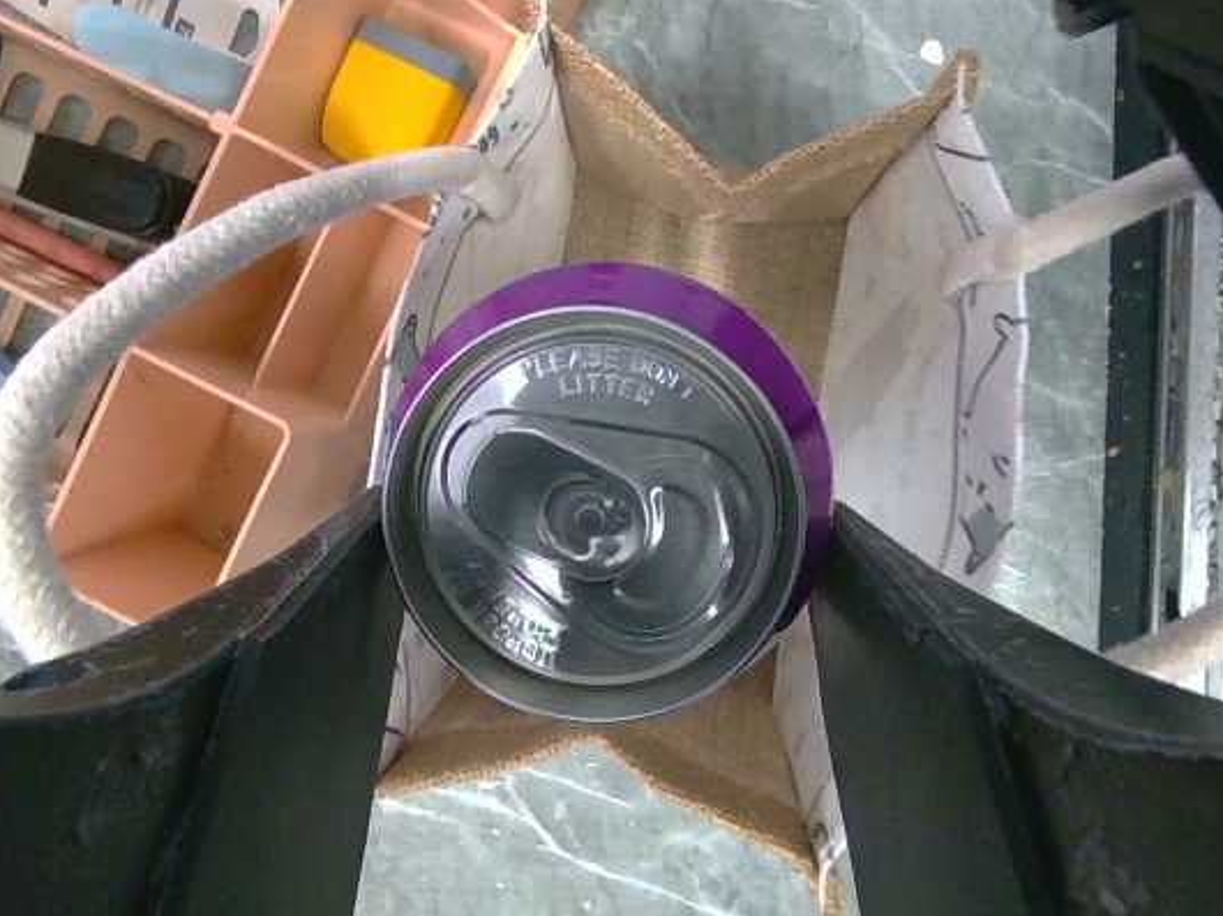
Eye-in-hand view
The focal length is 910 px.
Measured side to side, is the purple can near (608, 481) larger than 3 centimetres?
yes
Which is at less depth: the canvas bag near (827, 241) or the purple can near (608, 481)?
the purple can
